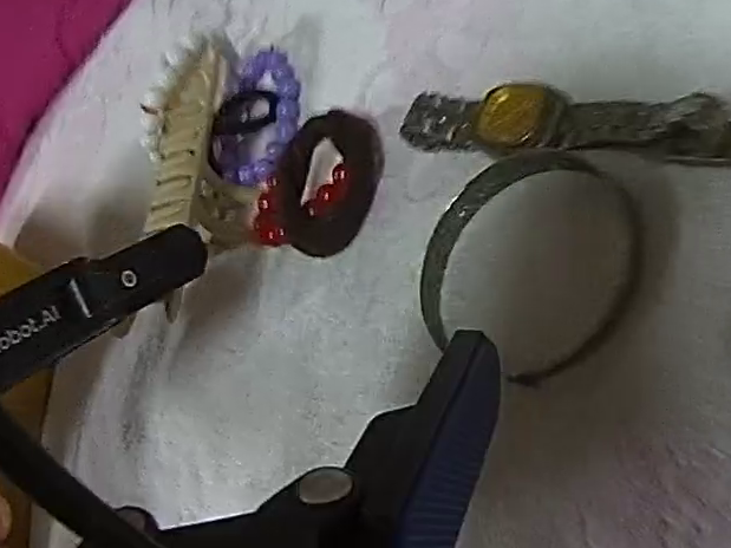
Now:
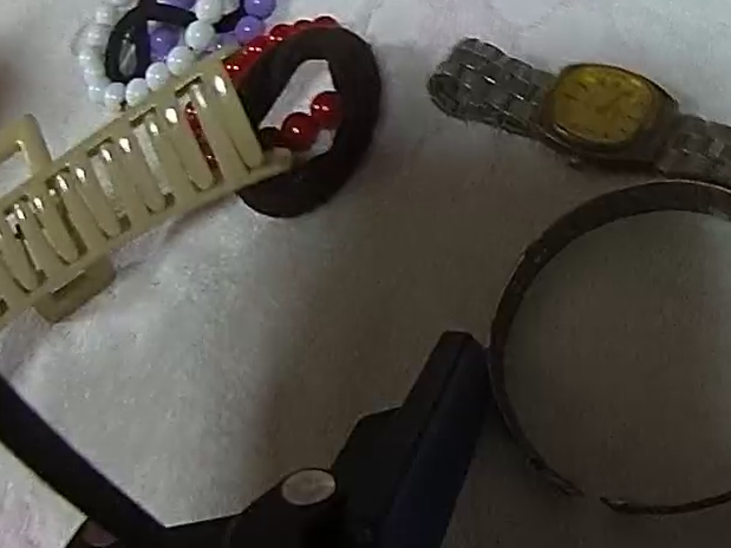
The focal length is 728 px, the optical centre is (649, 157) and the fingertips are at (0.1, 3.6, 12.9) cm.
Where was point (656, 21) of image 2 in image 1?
[547, 36]
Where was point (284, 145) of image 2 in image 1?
[319, 210]
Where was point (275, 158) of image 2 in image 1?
[315, 221]
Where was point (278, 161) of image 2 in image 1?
[318, 222]
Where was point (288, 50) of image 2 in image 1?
[304, 140]
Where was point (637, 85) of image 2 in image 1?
[532, 92]
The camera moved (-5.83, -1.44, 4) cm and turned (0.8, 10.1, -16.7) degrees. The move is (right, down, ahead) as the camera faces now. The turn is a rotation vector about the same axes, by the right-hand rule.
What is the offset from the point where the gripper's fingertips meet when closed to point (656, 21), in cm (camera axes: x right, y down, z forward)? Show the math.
Same point in image 1: (547, 36)
Lens distortion: small
With the camera's turn undone = (547, 36) rotated by (-0.8, -10.1, 16.7) degrees = (454, -2)
Disparity in x = 454 - 656 = -202 px
Pixels from centre = 454 - 649 = -195 px
Depth = (focal length · move right - pixels from centre · move ahead) / disparity = (728 · (-5.83) - (-195) · 4) / (-202) = (-4244.24 - (-780)) / (-202) = -3464.24 / (-202) = 17.1 cm
Right of the camera = (x - centre x) · depth / focal length = (656 - 649) · 17.1 / 728 = 0.2 cm
Down from the camera = (y - centre y) · depth / focal length = (21 - 157) · 17.1 / 728 = -3.2 cm
Offset = (right, down, depth) - fingertips = (0.2, -3.2, 17.1) - (0.1, 3.6, 12.9) = (0.1, -6.8, 4.2) cm
Between the fingers? no
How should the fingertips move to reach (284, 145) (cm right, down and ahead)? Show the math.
Same point in image 1: (319, 210)
Lens distortion: large, but it mostly cancels out here
With the camera's turn undone = (319, 210) rotated by (-0.8, -10.1, 16.7) degrees = (148, 99)
Disparity in x = 148 - 284 = -136 px
Pixels from centre = 148 - 649 = -501 px
Depth = (focal length · move right - pixels from centre · move ahead) / disparity = (728 · (-5.83) - (-501) · 4) / (-136) = (-4244.24 - (-2004)) / (-136) = -2240.24 / (-136) = 16.5 cm
Right of the camera ≈ -9.1 cm
Down from the camera ≈ -0.3 cm
Offset = (right, down, depth) - fingertips = (-9.1, -0.3, 16.5) - (0.1, 3.6, 12.9) = (-9.2, -3.9, 3.6) cm
Between the fingers? no
